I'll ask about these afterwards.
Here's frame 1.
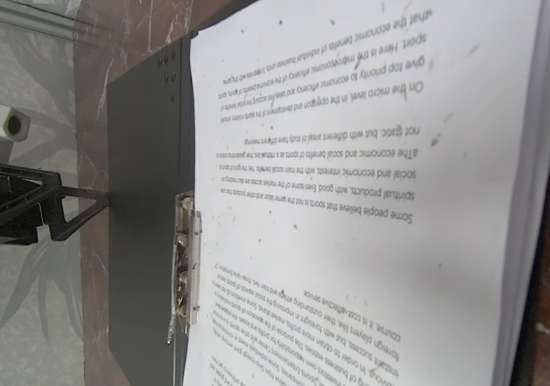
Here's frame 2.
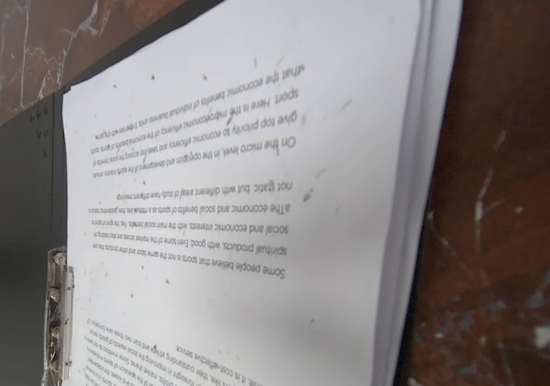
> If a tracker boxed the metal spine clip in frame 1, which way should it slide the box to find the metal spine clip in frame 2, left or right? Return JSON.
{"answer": "left"}
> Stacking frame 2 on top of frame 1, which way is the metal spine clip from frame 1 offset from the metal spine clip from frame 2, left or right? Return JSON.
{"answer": "right"}
